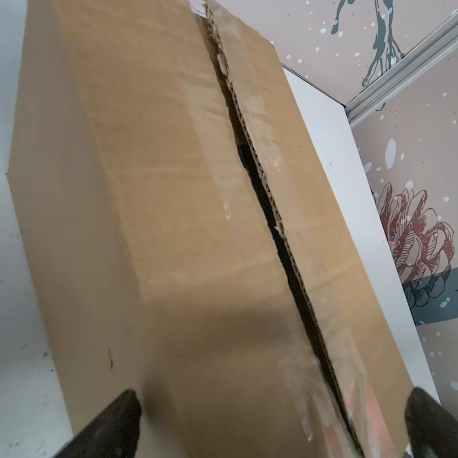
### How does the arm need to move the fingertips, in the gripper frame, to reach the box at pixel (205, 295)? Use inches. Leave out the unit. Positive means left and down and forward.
[+1, -1, +1]

